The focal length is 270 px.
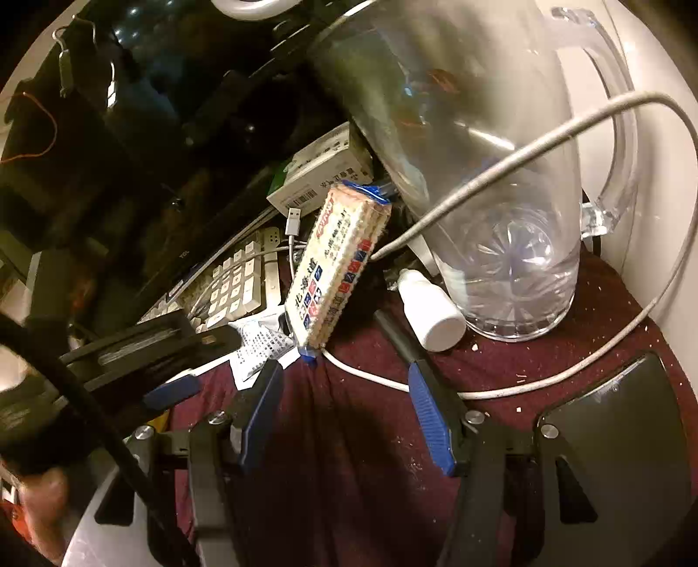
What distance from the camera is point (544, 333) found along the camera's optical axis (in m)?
0.104

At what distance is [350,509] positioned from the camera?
99 mm

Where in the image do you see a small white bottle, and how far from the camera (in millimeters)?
[432, 309], 122 millimeters

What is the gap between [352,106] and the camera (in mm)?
67

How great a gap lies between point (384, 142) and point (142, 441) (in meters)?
0.119

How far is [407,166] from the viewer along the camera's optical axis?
7.4 centimetres

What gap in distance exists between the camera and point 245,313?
0.242 meters

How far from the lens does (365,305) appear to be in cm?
17.8

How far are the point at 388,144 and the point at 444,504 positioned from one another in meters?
0.136

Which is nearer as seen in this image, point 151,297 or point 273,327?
point 273,327

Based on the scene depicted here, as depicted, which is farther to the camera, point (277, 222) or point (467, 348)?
point (277, 222)

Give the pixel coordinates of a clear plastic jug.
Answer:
(502,196)

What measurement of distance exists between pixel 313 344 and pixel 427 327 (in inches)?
3.03

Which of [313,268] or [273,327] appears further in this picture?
[273,327]

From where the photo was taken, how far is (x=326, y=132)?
254 millimetres

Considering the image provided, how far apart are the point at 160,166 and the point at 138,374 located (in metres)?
0.267

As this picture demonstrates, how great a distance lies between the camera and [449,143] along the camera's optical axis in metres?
0.058

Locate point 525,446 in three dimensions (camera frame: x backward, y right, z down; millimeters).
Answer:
(-60, 56, 47)

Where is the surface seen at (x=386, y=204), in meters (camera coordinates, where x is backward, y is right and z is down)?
(-0.128, 0.020, -0.045)
